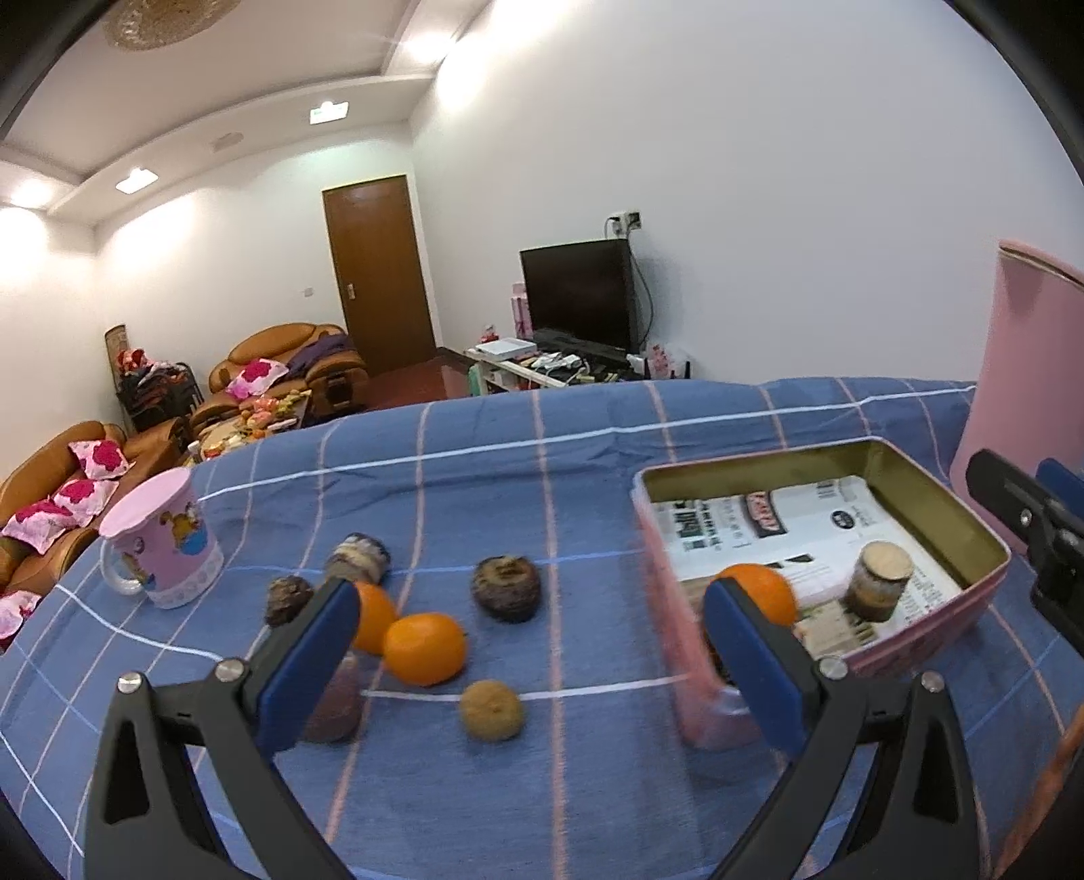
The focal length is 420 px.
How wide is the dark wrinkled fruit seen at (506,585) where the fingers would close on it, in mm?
~37 millimetres.
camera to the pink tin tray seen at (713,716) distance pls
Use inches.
~4.5 inches.
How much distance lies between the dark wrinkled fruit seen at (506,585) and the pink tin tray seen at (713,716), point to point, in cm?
~12.1 centimetres.
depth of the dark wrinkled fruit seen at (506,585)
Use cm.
~20.5 centimetres.
